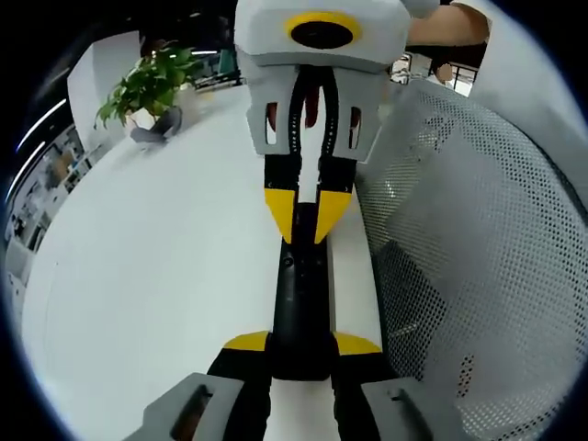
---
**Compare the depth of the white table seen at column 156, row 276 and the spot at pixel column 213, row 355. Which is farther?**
The white table seen at column 156, row 276

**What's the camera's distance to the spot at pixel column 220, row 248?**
Approx. 17.7 cm

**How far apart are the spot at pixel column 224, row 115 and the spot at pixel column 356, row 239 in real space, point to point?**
Approx. 57.0 cm

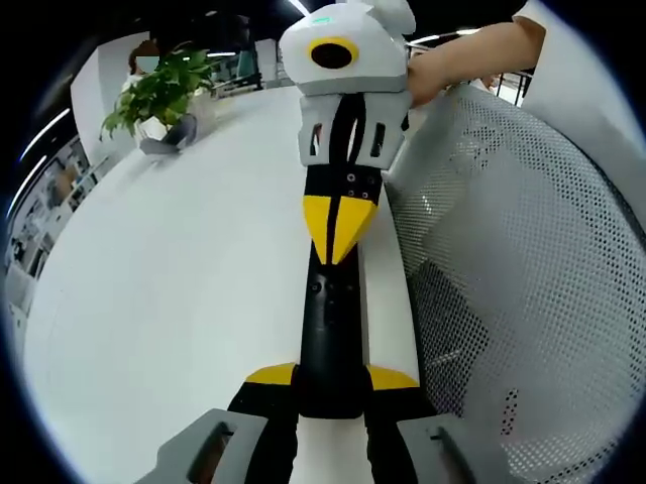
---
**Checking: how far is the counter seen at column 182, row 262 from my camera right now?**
Approx. 18.1 cm

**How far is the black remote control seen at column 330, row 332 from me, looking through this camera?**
Approx. 13.2 cm

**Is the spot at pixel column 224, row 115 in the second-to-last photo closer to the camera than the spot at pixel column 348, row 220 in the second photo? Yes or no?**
No

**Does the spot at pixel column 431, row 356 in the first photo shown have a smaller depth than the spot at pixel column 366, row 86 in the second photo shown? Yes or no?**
No

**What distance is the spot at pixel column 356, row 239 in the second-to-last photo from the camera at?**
Approx. 18.2 cm

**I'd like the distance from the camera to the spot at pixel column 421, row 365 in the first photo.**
Approx. 13.8 cm

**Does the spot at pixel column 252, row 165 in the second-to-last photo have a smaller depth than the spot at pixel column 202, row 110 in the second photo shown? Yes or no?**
Yes

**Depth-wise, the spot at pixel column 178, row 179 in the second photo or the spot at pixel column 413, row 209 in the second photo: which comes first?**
The spot at pixel column 413, row 209 in the second photo

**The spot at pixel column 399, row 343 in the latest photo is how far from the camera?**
Approx. 13.8 cm

